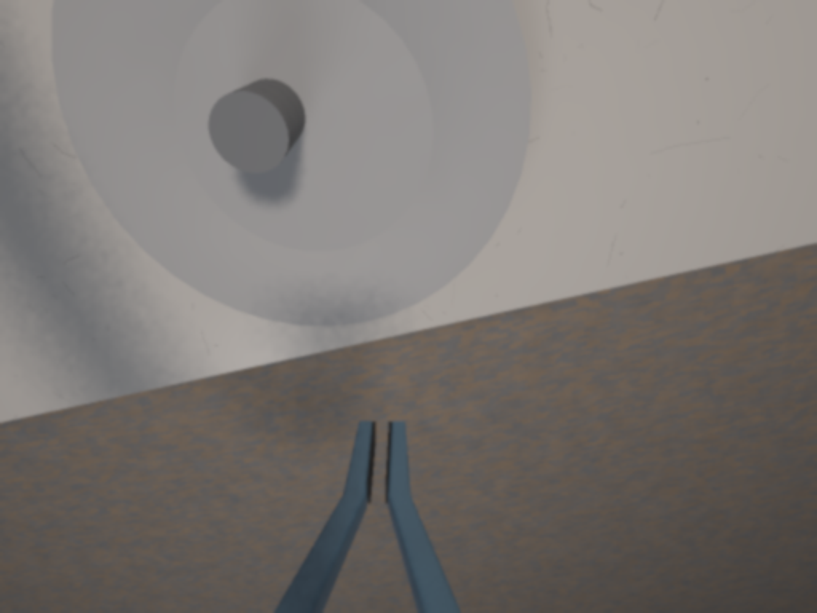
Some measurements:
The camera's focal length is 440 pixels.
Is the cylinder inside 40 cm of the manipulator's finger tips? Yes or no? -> yes
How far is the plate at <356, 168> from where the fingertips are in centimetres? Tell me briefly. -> 18.3 cm away.
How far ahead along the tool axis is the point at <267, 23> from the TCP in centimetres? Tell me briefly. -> Estimated 17.7 cm.
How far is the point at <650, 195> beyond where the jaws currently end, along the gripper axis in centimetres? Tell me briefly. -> About 19.1 cm along the axis.
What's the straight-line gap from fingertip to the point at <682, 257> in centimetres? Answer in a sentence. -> The point at <682, 257> is 28.8 cm away.
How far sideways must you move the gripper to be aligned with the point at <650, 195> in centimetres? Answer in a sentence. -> That's 17.3 cm to the right.
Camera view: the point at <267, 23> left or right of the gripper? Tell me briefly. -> Going by the photo, left.
